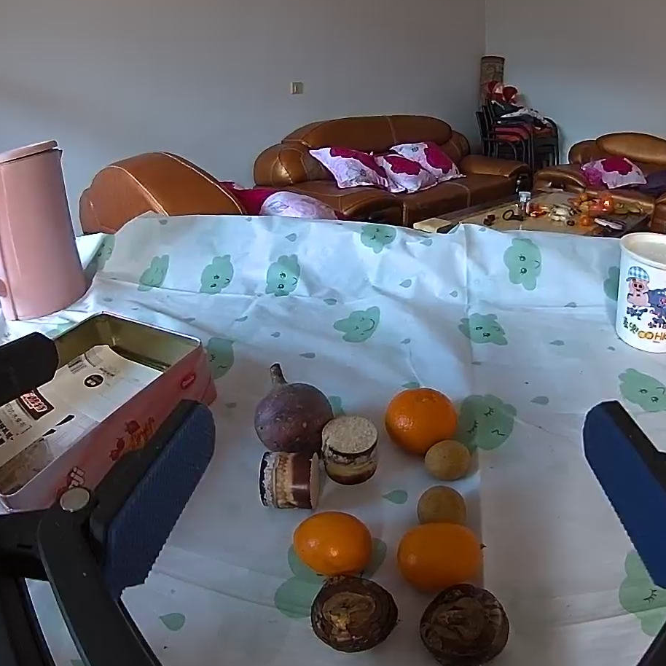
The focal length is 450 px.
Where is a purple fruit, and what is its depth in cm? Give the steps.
Pixel: (292, 412)
Edge pixels: (259, 401), (324, 425)
Apparent size = sqrt((324 - 259)^2 + (425 - 401)^2) = 69 px
Physical size: about 4.2 cm
Distance from the camera = focal length * physical size / apparent size = 450 * 4.2 / 69 = 27.4 cm
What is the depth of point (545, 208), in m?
2.19
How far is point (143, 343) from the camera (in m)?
0.35
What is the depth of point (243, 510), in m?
0.23
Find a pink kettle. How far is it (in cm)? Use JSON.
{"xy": [21, 182], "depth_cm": 39.4}
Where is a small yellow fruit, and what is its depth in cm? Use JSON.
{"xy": [447, 459], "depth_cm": 25.1}
